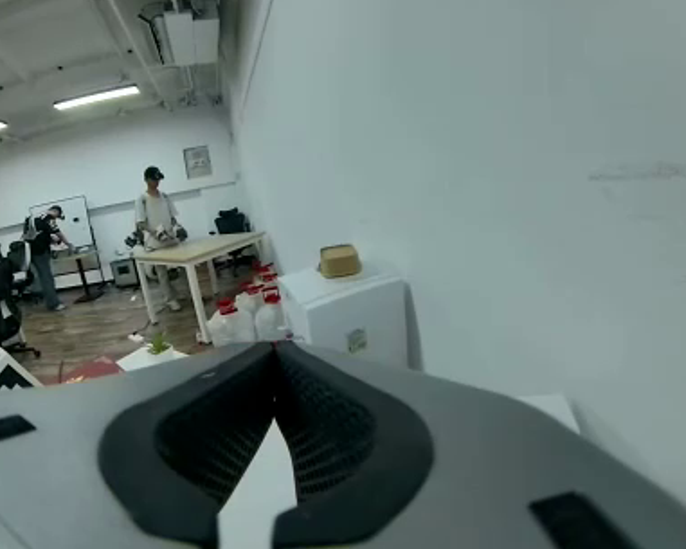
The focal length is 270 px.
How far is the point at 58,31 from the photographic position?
3.729 feet

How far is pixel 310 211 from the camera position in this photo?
4.470 feet

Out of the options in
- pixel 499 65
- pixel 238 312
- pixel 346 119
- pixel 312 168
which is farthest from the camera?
pixel 238 312

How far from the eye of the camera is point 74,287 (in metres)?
3.657

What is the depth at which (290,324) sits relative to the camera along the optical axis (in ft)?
2.816

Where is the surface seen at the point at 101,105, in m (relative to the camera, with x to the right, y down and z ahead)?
(-3.948, -2.689, 2.785)

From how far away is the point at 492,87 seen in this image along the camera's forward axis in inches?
14.54

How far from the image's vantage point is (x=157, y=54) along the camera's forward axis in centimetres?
190.8

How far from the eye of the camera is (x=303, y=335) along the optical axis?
0.730 m

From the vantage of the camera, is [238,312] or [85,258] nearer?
[238,312]

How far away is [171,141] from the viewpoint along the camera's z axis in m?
3.820

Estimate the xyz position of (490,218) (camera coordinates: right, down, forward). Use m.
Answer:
(0.270, -0.089, 0.481)

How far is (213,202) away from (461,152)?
4891mm

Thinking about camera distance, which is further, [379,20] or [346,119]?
[346,119]

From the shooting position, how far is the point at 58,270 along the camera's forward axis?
11.116ft

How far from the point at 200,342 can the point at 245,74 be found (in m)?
2.567

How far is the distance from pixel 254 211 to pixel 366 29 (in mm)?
3248

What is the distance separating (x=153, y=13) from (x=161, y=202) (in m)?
2.063

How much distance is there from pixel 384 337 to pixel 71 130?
5.891m

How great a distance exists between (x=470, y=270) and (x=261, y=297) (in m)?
1.521

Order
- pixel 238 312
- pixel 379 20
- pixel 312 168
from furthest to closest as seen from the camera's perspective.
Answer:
pixel 238 312, pixel 312 168, pixel 379 20

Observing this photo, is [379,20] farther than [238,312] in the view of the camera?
No

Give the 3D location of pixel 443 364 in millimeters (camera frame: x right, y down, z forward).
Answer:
(260, 233, 720)
